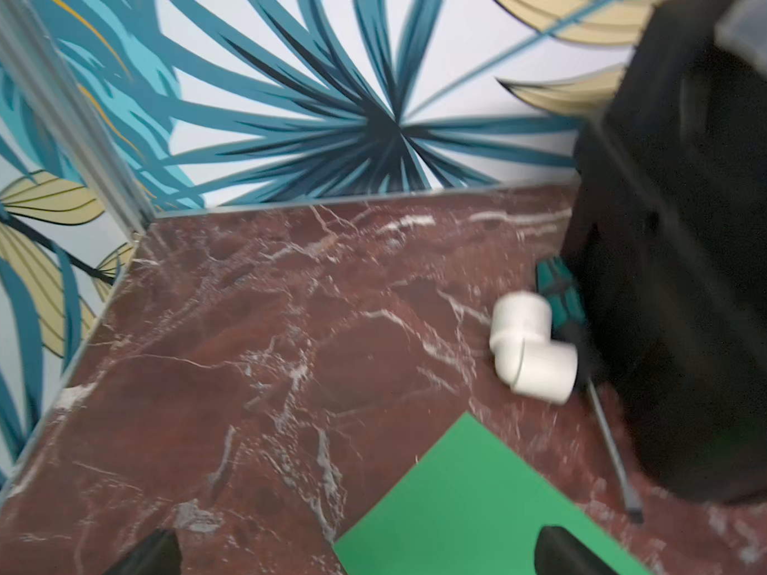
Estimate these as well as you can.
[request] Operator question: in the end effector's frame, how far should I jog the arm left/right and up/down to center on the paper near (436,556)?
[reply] Right: 44 millimeters / down: 108 millimeters.
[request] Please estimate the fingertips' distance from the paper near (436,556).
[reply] ~135 millimeters.
